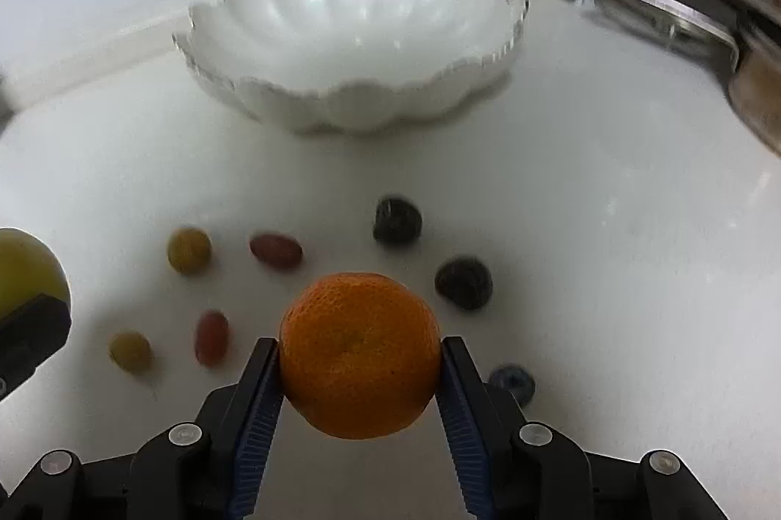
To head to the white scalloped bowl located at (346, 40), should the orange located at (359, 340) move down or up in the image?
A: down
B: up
B: up
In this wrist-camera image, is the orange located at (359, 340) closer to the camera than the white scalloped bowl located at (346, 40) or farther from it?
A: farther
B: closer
B: closer
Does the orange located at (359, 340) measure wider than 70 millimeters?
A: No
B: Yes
A: No
